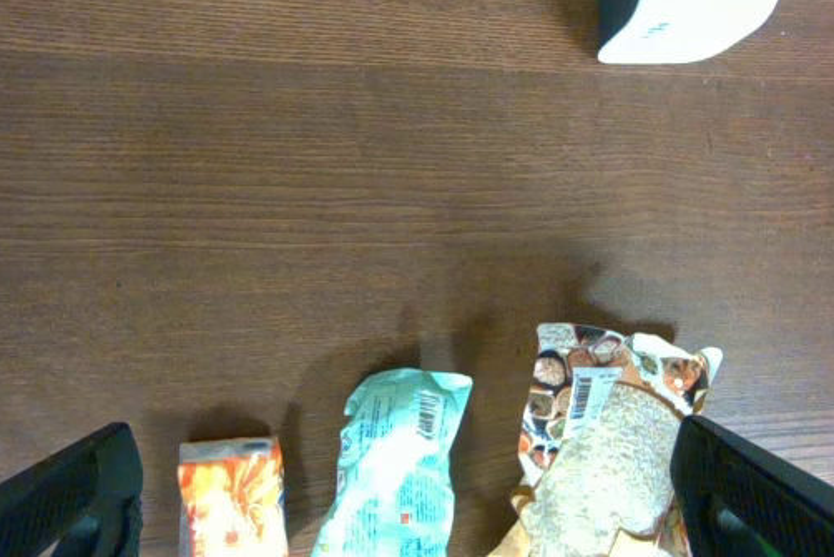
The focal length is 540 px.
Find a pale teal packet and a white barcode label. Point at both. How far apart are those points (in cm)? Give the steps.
Pale teal packet: pixel (392, 507), depth ~ 28.8 cm
White barcode label: pixel (595, 379), depth ~ 30.6 cm
Difference across the image ~ 13.2 cm
Depth difference = 30.6 - 28.8 = 1.8 cm
Total distance = sqrt(difference across the image**2 + depth difference**2) = sqrt(13.2**2 + 1.8**2) = 13.3 cm
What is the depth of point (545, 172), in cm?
33.9
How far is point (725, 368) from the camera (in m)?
0.377
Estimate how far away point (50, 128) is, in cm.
27.6
